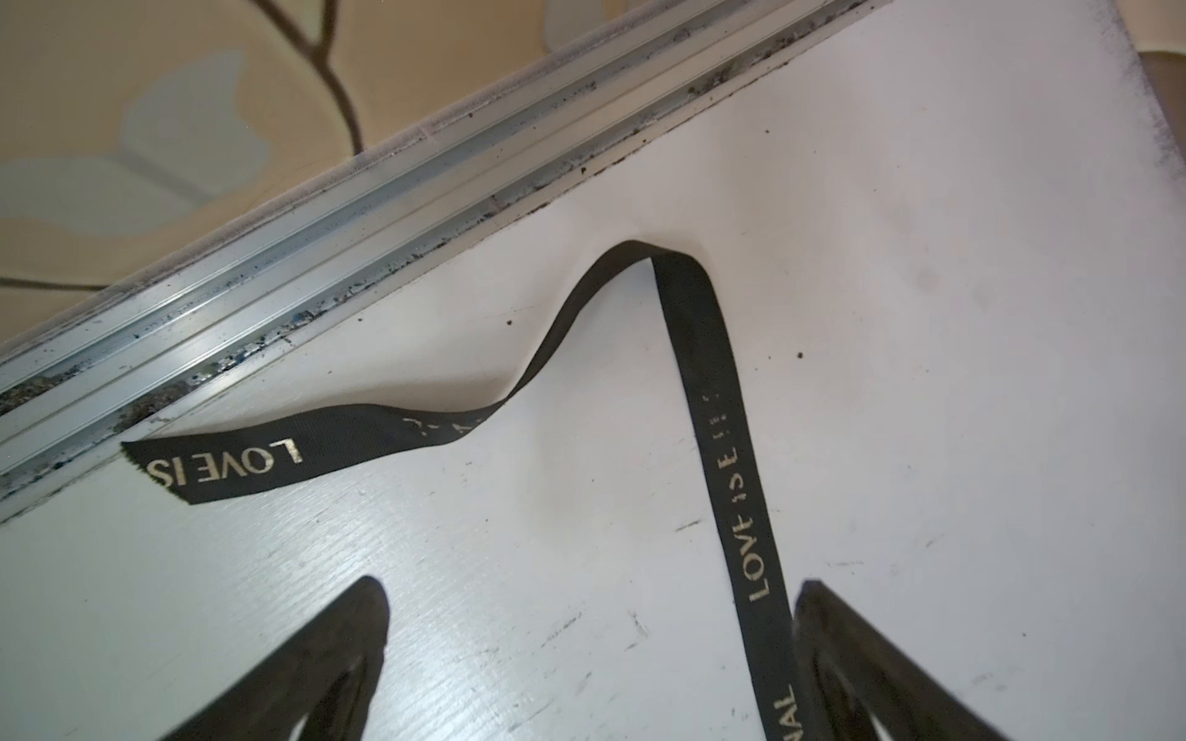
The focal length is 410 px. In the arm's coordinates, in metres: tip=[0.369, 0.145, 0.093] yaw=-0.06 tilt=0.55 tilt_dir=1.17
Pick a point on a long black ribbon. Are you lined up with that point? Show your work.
Long black ribbon: at (706, 385)
Going straight down, the gripper lands at: (549, 510)
Offset right in the image ≈ 0.069 m
Offset up in the image ≈ 0.049 m
Image right, in the arm's axes = (cos(yaw), sin(yaw)) = (cos(-0.06), sin(-0.06)) = (0.998, -0.060)
Image up, in the arm's axes = (-sin(yaw), cos(yaw)) = (0.060, 0.998)
Move = offset right × image right + offset up × image up = 0.069 × (0.998, -0.060) + 0.049 × (0.060, 0.998) = (0.072, 0.045) m
New position = tip + move = (0.369, 0.145) + (0.072, 0.045) = (0.441, 0.190) m
Length of the move = √(0.072² + 0.045²) = 0.085 m
Lined up (within 0.02 m)? 0.085 ≥ 0.02, so no
